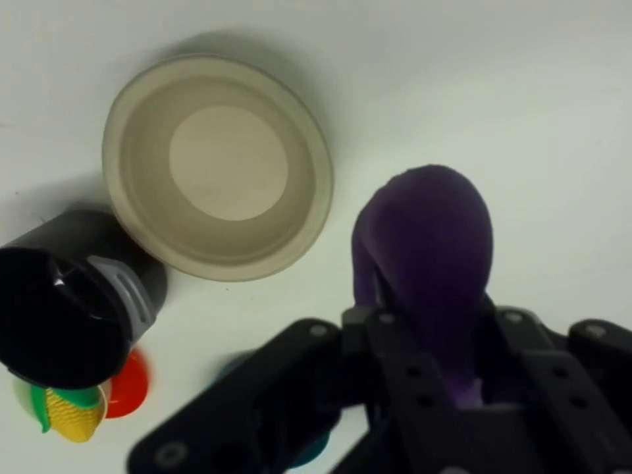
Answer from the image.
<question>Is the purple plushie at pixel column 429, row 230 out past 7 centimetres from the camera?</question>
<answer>Yep</answer>
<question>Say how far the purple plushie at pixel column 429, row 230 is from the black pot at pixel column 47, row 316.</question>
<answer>Roughly 33.0 centimetres</answer>
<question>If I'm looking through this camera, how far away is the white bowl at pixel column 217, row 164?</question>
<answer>Roughly 35.8 centimetres</answer>
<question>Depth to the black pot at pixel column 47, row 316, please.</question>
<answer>Roughly 36.8 centimetres</answer>
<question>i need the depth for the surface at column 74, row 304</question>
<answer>Roughly 39.0 centimetres</answer>
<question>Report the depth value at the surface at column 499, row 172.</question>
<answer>Roughly 34.6 centimetres</answer>
